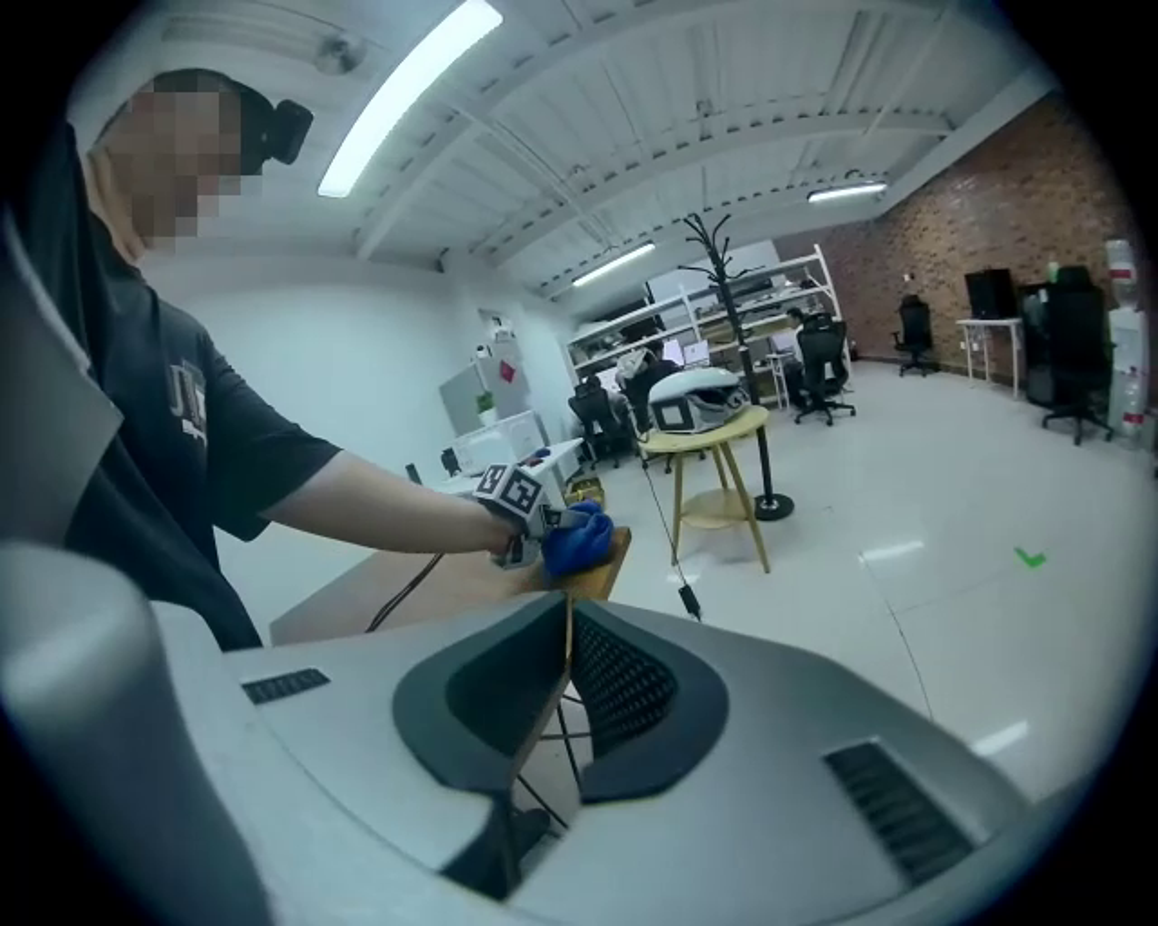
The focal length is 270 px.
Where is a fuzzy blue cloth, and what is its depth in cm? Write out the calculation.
Location: (576, 548)
Edges: (554, 576), (602, 514)
Size in the image = sqrt((602 - 554)^2 + (576 - 514)^2) = 78 px
True size: about 13.2 cm
Depth = focal length * true size / size in the image = 270 * 13.2 / 78 = 45.7 cm
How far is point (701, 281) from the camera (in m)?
4.16
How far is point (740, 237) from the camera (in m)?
3.07
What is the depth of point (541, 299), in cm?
400.4
